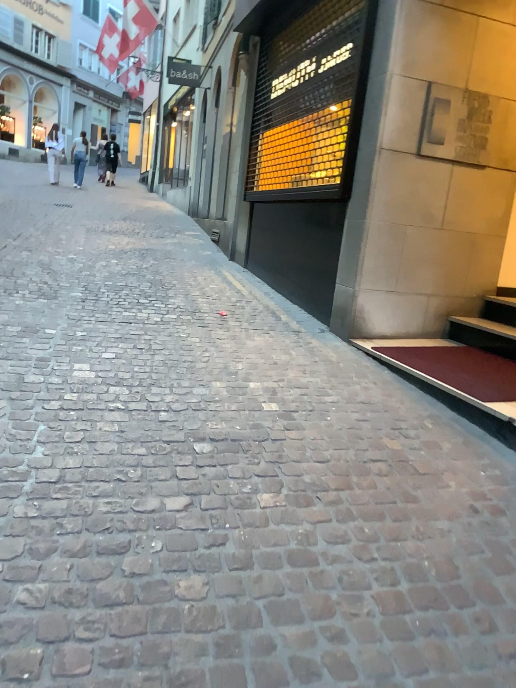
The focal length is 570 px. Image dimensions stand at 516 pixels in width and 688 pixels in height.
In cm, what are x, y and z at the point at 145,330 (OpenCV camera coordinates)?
(-78, -4, 397)

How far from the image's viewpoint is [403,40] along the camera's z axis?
3.96m

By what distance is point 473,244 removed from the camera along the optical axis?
4.48 metres

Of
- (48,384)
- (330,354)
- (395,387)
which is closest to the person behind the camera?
(48,384)

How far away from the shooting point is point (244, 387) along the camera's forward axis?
125 inches

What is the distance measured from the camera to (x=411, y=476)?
2.38 metres

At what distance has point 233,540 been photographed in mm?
1844

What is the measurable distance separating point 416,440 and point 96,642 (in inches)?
69.5

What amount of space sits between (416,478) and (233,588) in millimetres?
1036

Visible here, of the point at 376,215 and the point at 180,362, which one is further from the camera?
the point at 376,215

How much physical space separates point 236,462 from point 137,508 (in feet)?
1.68

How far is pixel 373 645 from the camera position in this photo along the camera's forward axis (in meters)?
1.49

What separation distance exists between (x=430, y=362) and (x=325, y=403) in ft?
3.23

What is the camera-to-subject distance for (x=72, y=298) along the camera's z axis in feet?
15.0

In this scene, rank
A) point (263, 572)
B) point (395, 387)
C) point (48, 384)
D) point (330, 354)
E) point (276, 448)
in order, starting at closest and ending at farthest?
point (263, 572)
point (276, 448)
point (48, 384)
point (395, 387)
point (330, 354)

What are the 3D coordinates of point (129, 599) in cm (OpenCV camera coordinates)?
(-35, 71, 155)

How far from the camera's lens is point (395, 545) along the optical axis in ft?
6.29

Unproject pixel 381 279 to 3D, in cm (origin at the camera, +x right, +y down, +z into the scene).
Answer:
(95, -43, 433)

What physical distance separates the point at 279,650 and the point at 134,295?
3810 millimetres

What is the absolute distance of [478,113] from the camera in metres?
4.22

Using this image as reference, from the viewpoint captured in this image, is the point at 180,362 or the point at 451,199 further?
the point at 451,199

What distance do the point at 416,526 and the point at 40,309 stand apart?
3164 mm

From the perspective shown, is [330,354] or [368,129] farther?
[368,129]
